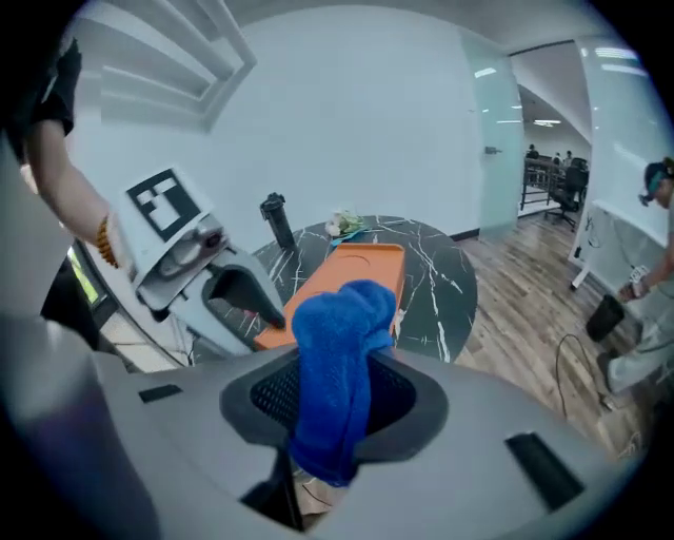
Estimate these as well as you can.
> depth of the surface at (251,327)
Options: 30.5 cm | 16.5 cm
30.5 cm
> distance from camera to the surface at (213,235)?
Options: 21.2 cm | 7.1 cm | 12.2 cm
12.2 cm
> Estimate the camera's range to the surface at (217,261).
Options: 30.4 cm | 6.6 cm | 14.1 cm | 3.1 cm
14.1 cm
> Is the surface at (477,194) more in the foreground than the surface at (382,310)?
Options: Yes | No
No
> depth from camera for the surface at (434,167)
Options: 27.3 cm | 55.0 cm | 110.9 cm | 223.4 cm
110.9 cm
